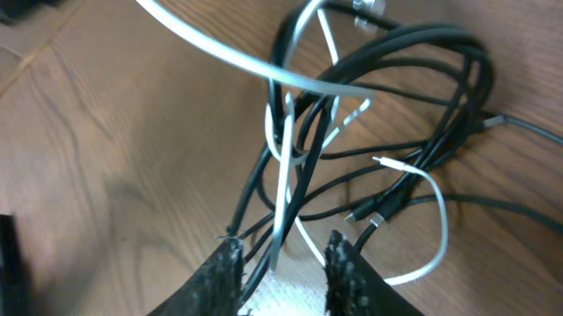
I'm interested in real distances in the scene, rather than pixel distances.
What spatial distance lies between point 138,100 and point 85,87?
15.6 cm

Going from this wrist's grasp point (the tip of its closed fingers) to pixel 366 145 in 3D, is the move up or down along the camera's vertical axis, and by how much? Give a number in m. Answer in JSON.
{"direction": "up", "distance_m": 0.045}

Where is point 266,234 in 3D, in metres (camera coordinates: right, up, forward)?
(-0.011, -0.069, 0.250)

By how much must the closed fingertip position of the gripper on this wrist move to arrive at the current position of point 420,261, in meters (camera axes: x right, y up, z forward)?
(0.098, -0.038, 0.101)

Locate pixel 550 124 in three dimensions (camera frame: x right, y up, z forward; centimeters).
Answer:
(18.5, 2.2, 19.3)

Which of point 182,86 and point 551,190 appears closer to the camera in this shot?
point 551,190

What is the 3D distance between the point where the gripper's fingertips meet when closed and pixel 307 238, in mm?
145

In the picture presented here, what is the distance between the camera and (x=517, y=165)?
0.631ft

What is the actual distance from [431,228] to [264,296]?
0.456 ft

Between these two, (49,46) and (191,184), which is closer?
(191,184)

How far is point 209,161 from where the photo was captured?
12.13 inches

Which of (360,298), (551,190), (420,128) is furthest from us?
(420,128)

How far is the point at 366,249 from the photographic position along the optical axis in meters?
0.213

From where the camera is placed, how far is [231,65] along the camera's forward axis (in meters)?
0.348

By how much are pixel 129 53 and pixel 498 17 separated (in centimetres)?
48.6

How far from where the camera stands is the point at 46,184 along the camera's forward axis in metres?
0.428

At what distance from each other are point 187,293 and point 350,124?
0.714ft

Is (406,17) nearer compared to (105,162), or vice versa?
(406,17)

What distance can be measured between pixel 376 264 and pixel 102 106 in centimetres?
44.5

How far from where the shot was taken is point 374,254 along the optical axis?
209mm

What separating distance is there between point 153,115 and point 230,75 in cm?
12.1

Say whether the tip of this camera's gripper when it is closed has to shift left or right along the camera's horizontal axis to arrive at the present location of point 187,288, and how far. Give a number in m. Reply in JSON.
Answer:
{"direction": "left", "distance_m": 0.021}

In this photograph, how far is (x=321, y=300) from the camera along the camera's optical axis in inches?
8.39

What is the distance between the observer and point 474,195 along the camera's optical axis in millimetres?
196

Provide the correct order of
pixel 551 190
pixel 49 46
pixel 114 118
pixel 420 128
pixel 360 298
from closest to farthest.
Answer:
pixel 360 298
pixel 551 190
pixel 420 128
pixel 114 118
pixel 49 46

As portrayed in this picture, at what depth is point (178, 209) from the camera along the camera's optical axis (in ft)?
0.992

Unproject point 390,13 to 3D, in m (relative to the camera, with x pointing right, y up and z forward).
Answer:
(0.110, 0.142, 0.280)
